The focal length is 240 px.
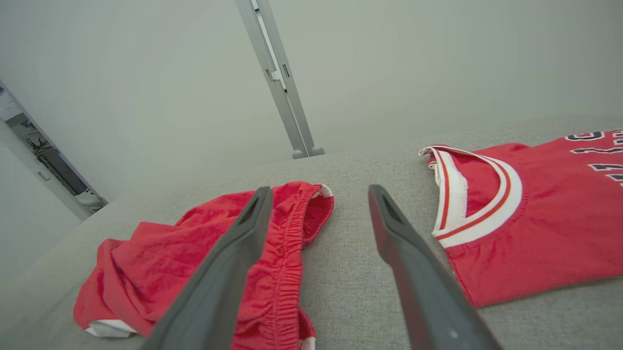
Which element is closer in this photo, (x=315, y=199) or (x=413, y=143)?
(x=315, y=199)

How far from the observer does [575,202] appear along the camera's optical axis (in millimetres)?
177

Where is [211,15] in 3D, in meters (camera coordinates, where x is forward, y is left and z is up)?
(0.633, 0.266, 0.425)

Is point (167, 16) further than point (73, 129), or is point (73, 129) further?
point (73, 129)

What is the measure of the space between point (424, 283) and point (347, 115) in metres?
0.692

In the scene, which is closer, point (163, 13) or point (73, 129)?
point (163, 13)

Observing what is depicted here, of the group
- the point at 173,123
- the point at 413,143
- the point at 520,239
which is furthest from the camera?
the point at 173,123

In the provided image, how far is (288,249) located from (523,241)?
18.1cm

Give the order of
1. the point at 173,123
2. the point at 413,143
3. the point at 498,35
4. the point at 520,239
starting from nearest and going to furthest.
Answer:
the point at 520,239 → the point at 413,143 → the point at 498,35 → the point at 173,123

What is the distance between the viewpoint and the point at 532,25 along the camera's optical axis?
1.738 ft

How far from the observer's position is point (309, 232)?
0.258m

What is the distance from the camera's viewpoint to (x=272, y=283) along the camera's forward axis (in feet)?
0.578

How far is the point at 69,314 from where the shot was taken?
28.2cm

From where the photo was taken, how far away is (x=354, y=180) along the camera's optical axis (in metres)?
0.335

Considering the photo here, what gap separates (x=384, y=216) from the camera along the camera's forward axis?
0.092 metres

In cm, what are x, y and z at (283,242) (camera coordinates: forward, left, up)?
(20.8, 2.3, -6.0)

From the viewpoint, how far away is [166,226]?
0.883 ft

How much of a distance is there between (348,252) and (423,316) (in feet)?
0.580

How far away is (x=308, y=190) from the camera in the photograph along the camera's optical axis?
0.261 metres

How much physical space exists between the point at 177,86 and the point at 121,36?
205 mm

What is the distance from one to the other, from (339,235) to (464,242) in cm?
11.3

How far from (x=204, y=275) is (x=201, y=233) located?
0.661 feet

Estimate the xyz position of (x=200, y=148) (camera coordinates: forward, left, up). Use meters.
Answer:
(0.873, 0.401, 0.090)
